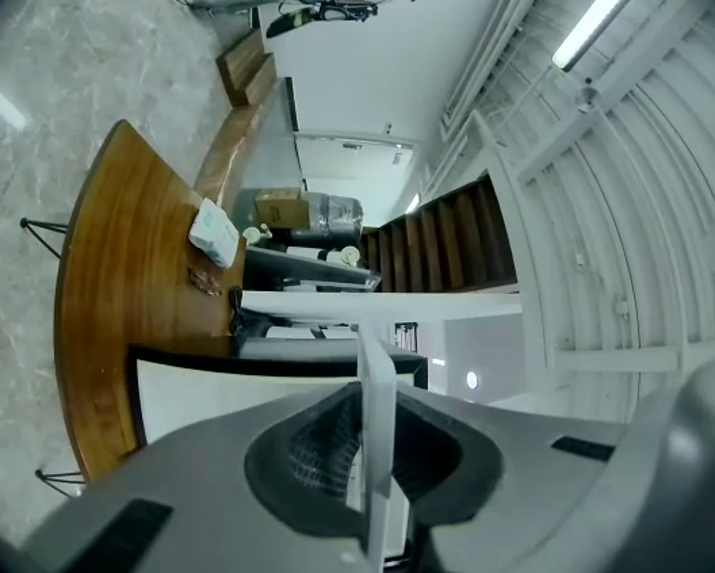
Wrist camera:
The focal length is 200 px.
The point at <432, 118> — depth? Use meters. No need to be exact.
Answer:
The camera is 2.46 m from the point at <432, 118>.
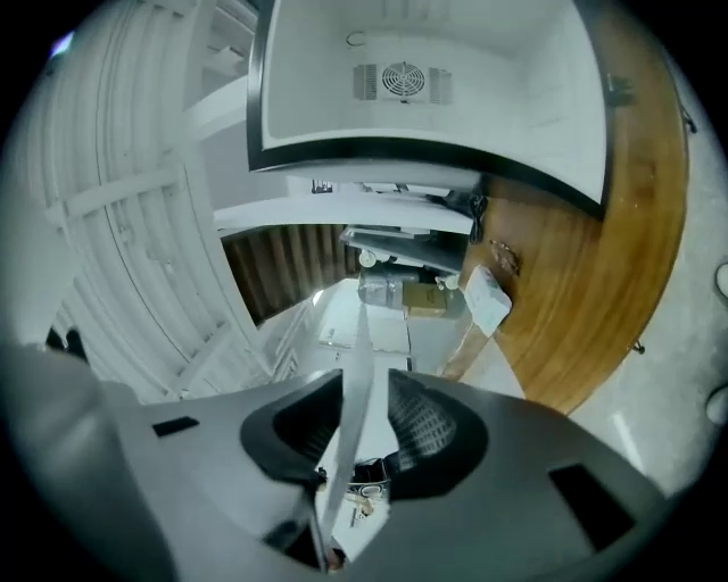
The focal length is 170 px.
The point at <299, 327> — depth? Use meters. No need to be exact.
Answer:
The camera is 3.45 m from the point at <299, 327>.
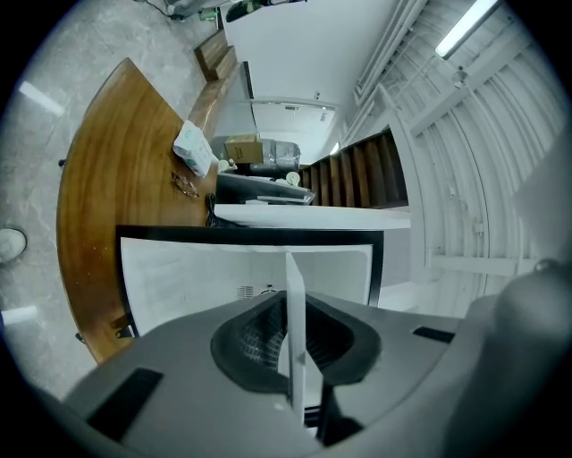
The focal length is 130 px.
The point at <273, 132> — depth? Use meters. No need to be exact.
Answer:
The camera is 3.41 m from the point at <273, 132>.
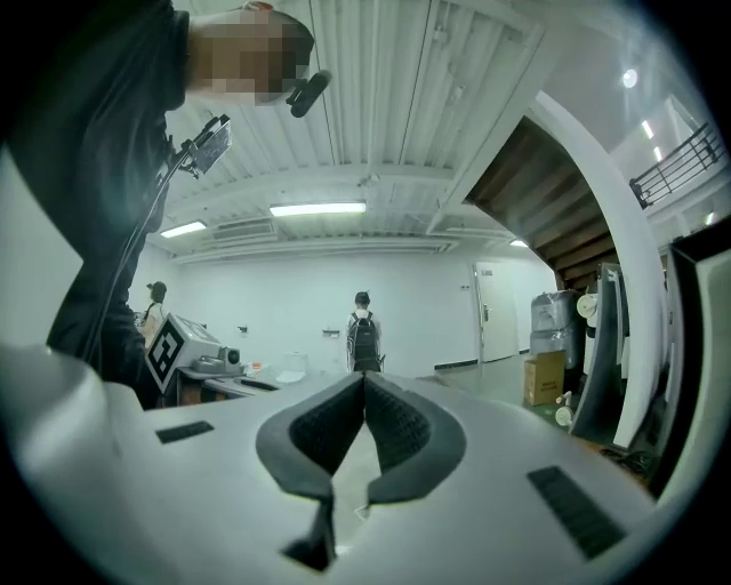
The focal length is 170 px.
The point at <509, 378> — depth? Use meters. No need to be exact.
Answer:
The camera is 1.84 m from the point at <509, 378>.
